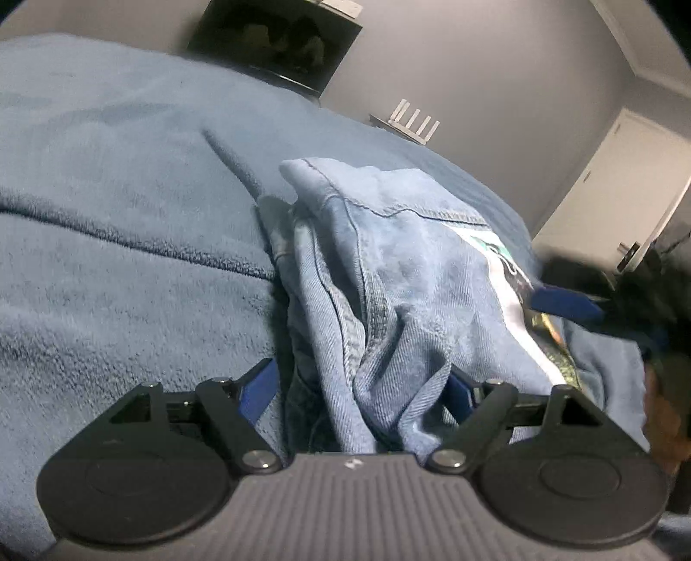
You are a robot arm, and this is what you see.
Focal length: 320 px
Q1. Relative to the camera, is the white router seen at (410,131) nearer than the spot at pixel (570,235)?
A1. Yes.

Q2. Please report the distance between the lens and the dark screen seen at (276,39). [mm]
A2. About 1157 millimeters.

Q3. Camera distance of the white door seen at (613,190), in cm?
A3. About 182.2 centimeters.

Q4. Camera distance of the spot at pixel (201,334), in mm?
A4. About 140 millimeters.

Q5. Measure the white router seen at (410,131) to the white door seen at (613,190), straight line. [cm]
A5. About 170.0 centimeters.

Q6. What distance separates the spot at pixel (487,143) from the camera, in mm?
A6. About 1888 millimeters.

